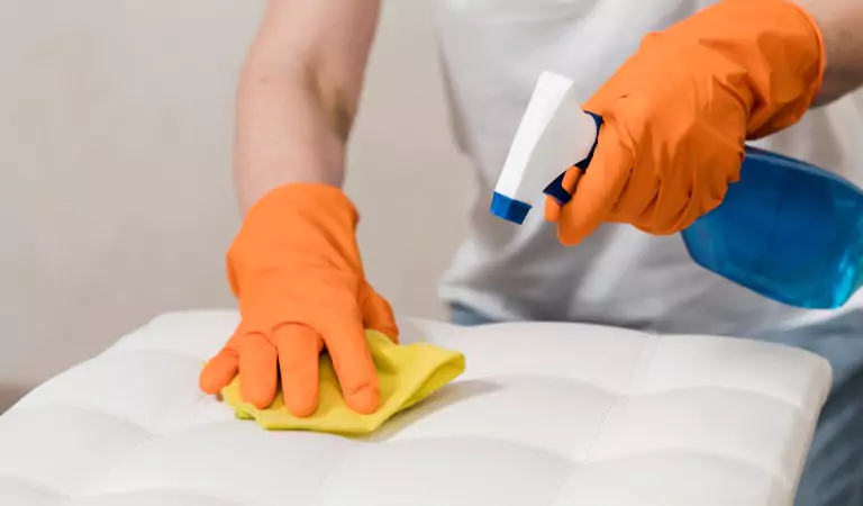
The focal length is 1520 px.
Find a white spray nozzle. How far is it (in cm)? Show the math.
Pixel: (543, 146)
Endpoints: (506, 218), (573, 84)
Size in pixels = √((573 - 506)² + (218 - 84)²) = 150 px
True size ≈ 9.6 cm
Distance = focal length · true size / size in pixels = 1520 · 9.6 / 150 = 97.3 cm
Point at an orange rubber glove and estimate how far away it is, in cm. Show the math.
Pixel: (301, 303)
Endpoints: (297, 415), (303, 183)
Size in pixels = √((303 - 297)² + (415 - 183)²) = 232 px
True size ≈ 18.7 cm
Distance = focal length · true size / size in pixels = 1520 · 18.7 / 232 = 122.5 cm
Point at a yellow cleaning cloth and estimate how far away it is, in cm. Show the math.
Pixel: (394, 389)
Endpoints: (237, 416), (464, 360)
Size in pixels = √((464 - 237)² + (416 - 360)²) = 234 px
True size ≈ 17.5 cm
Distance = focal length · true size / size in pixels = 1520 · 17.5 / 234 = 113.7 cm
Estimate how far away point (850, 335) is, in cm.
132.6
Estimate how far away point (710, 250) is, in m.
1.227
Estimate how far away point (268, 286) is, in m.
1.240
